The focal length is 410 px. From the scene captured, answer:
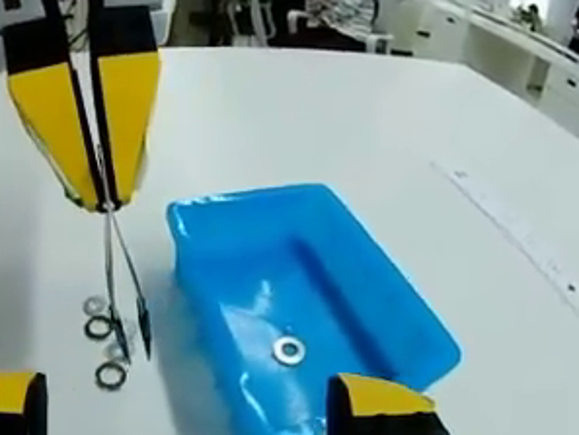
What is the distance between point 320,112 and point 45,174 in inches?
14.57

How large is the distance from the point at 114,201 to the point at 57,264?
7.32 inches

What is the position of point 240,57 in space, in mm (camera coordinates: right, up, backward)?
(-81, 293, -712)

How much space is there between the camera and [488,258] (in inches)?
14.54

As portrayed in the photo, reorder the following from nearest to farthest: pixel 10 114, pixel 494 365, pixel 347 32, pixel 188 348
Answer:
pixel 188 348 < pixel 494 365 < pixel 10 114 < pixel 347 32

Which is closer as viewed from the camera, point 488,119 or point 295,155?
point 295,155

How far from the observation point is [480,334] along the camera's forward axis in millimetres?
291

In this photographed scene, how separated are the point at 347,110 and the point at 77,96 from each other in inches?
20.33

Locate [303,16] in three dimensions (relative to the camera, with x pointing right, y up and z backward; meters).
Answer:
(0.125, 1.161, -2.213)

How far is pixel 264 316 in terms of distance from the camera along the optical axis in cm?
26.5

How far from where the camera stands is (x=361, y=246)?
27.3 centimetres

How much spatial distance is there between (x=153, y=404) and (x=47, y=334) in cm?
8.0

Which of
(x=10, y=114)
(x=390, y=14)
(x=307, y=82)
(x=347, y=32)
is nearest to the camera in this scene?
(x=10, y=114)

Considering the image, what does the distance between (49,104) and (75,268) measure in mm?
190

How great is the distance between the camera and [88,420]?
7.10 inches

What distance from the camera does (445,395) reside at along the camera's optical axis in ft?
0.798

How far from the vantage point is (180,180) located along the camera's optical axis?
0.371 metres

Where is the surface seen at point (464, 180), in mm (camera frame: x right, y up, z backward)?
(223, 42, -485)

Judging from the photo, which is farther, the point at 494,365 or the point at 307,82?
the point at 307,82

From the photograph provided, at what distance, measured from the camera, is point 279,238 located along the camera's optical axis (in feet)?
1.041

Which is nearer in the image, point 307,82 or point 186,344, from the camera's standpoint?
point 186,344

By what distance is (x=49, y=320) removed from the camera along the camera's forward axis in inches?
8.71

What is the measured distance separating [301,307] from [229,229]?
0.074 metres
